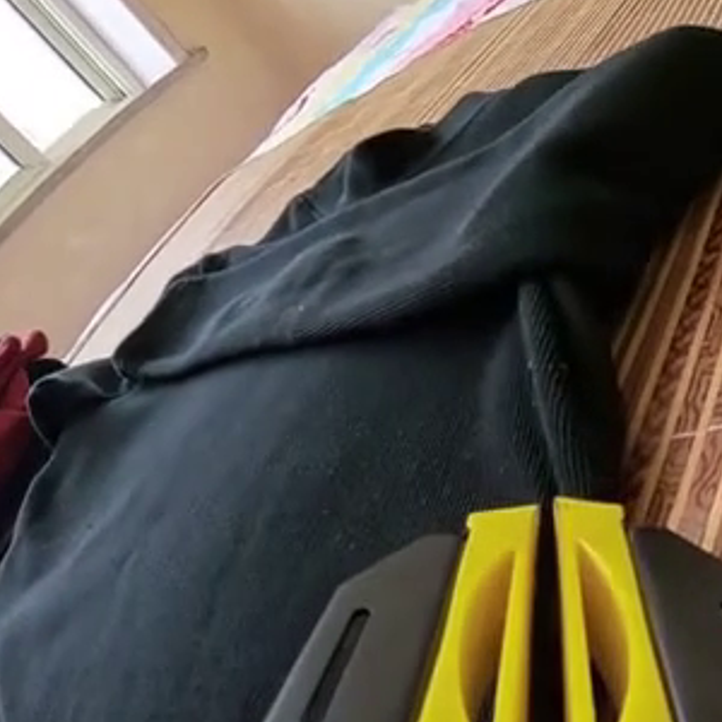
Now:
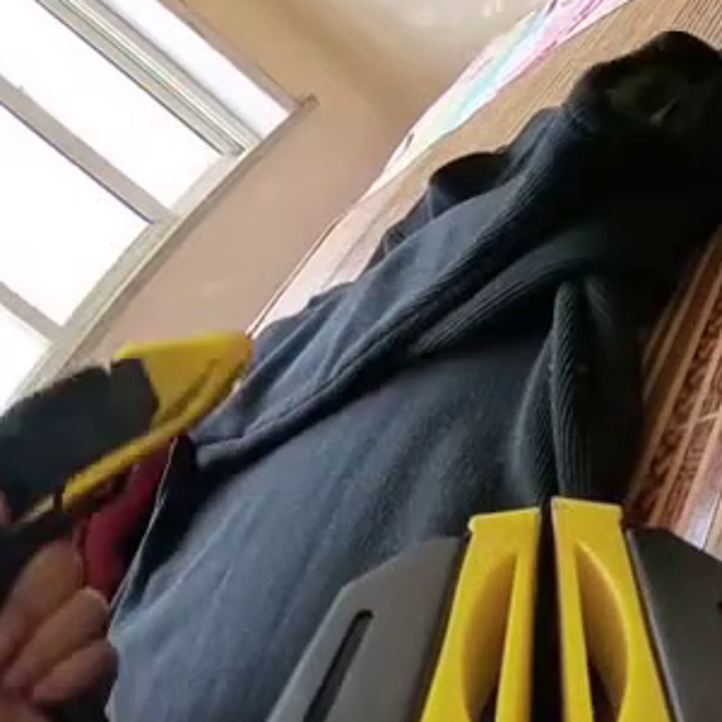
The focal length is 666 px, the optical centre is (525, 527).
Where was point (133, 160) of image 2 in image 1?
[12, 100]
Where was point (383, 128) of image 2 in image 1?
[272, 88]
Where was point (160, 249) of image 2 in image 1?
[28, 196]
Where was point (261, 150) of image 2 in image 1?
[144, 99]
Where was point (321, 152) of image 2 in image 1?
[205, 107]
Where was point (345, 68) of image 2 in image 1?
[241, 22]
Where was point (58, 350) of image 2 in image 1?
out of view
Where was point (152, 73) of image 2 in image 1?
[43, 10]
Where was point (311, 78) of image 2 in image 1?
[205, 29]
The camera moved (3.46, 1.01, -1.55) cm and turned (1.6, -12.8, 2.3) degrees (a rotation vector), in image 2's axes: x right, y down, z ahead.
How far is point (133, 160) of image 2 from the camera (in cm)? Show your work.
Match in image 1: (12, 100)
Lens distortion: too large to triangulate
Estimated depth: about 187.4 cm
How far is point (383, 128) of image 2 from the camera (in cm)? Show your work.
Match in image 1: (272, 88)
Lens distortion: too large to triangulate
Estimated depth: about 209.2 cm
